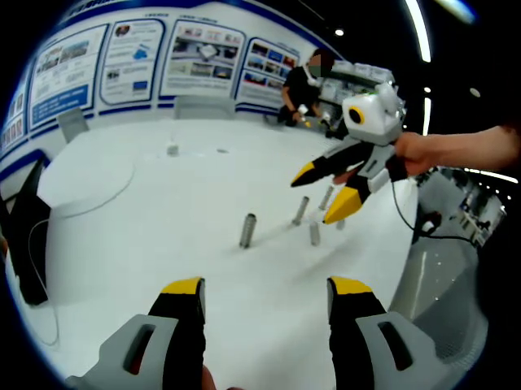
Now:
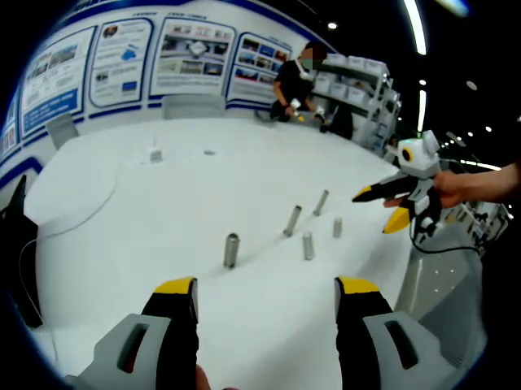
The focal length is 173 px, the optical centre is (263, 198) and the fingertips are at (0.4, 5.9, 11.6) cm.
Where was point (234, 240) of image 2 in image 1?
[252, 220]
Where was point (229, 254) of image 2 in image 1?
[246, 234]
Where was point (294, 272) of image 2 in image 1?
[302, 258]
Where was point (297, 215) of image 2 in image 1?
[305, 206]
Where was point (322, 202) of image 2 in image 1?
[328, 197]
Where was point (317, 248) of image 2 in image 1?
[322, 236]
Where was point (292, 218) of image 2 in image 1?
[300, 209]
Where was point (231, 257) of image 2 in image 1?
[247, 237]
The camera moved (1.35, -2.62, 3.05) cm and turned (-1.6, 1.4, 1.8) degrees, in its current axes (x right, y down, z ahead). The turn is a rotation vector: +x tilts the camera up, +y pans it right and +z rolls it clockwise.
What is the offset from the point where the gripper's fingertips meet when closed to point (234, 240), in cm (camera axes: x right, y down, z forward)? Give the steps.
Same point in image 1: (252, 220)
Lens distortion: too large to triangulate
Estimated depth ≈ 18.6 cm
Right of the camera = (x - centre x) · depth / focal length = (234 - 263) · 18.6 / 173 = -3.1 cm
Down from the camera = (y - centre y) · depth / focal length = (240 - 198) · 18.6 / 173 = 4.5 cm
From the fingertips = (right, down, depth) - fingertips = (-3.1, 4.5, 18.6) - (0.4, 5.9, 11.6) = (-3.5, -1.4, 7.0) cm
Between the fingers? no
